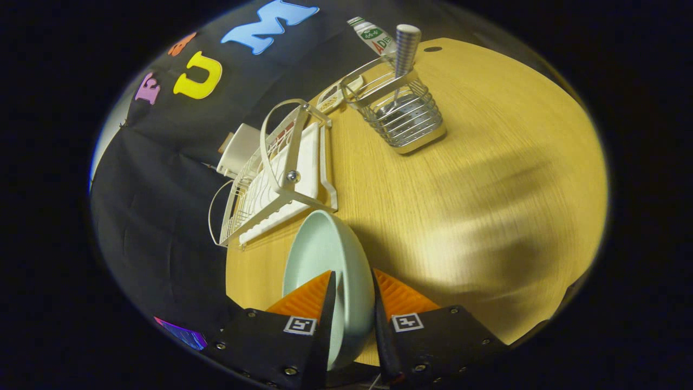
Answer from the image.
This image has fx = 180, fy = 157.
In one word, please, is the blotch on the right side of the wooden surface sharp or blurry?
Blurry
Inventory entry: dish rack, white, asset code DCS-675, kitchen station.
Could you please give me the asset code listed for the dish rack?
The asset code listed for the dish rack is DCS-675.
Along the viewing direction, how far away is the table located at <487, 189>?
About 0.126 metres
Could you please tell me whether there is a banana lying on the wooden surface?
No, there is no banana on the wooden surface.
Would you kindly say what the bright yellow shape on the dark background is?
A letter U
